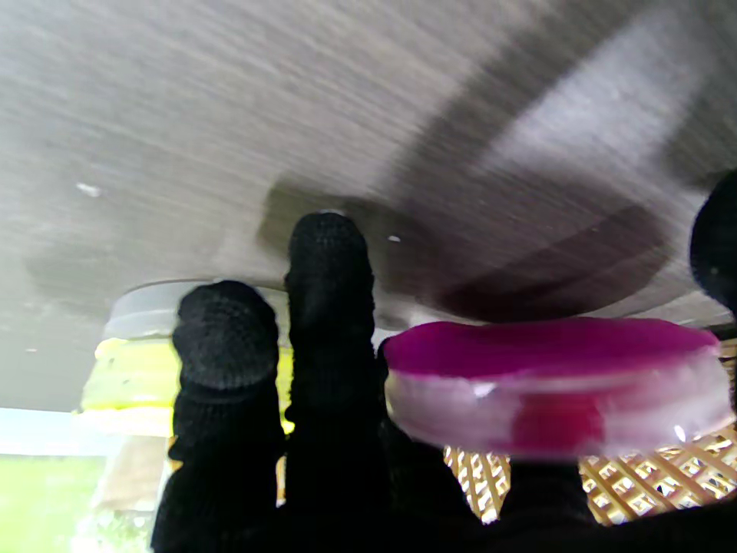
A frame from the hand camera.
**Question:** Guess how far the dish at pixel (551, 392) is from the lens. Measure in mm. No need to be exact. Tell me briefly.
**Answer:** Roughly 91 mm from the viewpoint.

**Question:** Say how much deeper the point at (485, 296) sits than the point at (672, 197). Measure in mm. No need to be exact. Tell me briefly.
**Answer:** 52 mm, approximately.

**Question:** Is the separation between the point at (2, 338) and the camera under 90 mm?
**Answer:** nope

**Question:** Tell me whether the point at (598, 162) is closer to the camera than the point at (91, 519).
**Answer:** yep

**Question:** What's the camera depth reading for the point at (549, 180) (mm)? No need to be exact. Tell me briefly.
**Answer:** Depth: 86 mm.

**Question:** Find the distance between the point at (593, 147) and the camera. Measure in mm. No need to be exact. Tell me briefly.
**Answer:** Depth: 77 mm.

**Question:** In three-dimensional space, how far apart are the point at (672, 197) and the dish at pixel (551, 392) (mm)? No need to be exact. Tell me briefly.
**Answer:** I get 52 mm.

